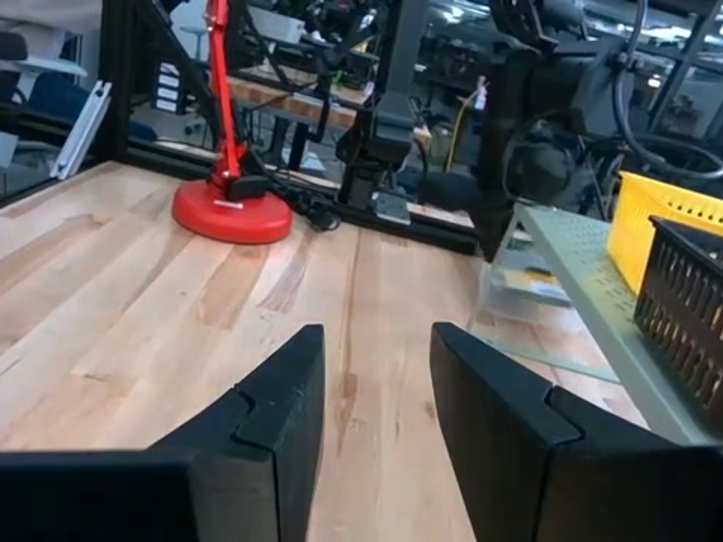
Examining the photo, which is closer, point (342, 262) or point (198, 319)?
point (198, 319)

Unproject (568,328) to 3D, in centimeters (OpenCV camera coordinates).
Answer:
(24.8, 6.9, 59.6)

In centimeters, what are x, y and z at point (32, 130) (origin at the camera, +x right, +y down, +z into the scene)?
(-47.2, -20.2, 67.7)

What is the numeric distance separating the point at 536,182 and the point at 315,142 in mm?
1241

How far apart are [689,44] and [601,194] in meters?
4.669

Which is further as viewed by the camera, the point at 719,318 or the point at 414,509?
the point at 414,509

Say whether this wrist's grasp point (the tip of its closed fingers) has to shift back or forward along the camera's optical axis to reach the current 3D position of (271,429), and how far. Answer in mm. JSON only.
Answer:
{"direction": "back", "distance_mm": 47}

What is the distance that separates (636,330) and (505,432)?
21.2 centimetres

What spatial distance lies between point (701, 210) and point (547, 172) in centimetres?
14.2

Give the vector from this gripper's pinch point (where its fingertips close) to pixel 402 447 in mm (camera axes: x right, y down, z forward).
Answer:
(23, 108, 240)

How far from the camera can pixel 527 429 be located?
0.066m

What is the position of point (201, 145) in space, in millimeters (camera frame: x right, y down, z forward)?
(-264, -207, 792)

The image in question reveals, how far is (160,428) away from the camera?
30.5cm

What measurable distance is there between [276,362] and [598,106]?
41.0 cm

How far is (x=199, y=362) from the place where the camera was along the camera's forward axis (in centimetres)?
36.9

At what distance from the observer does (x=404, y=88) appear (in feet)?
2.150

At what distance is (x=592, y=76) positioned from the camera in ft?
1.292

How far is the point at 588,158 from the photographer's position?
45.1 cm

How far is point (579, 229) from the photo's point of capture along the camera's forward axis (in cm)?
40.0

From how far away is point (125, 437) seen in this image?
0.292m

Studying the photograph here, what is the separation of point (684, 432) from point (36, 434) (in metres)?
0.322

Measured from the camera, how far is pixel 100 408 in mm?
304

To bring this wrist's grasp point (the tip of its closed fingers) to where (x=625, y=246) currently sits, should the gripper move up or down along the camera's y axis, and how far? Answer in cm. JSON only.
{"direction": "up", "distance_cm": 3.4}

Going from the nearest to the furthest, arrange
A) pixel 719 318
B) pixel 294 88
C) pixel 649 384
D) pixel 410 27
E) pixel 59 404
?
pixel 719 318, pixel 649 384, pixel 59 404, pixel 410 27, pixel 294 88

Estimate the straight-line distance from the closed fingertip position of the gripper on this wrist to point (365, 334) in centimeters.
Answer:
35.7

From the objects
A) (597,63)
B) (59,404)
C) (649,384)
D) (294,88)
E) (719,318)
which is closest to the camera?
(719,318)

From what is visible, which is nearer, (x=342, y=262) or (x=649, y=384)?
(x=649, y=384)
